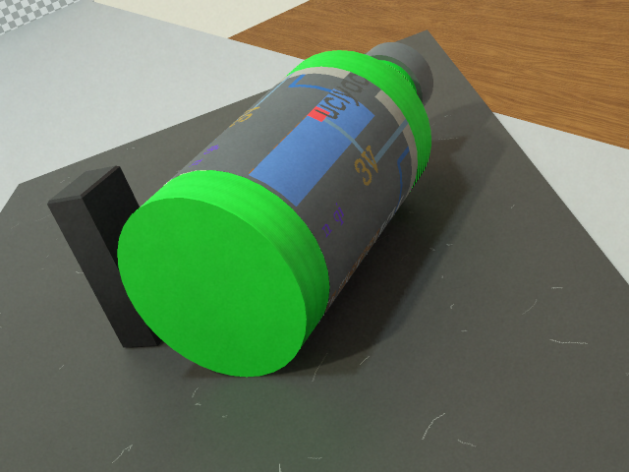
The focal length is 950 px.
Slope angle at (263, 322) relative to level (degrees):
90 degrees
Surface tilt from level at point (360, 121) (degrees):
57 degrees
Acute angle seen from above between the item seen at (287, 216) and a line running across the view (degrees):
64 degrees
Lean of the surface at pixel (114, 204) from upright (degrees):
0 degrees
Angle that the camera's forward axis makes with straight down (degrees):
67 degrees
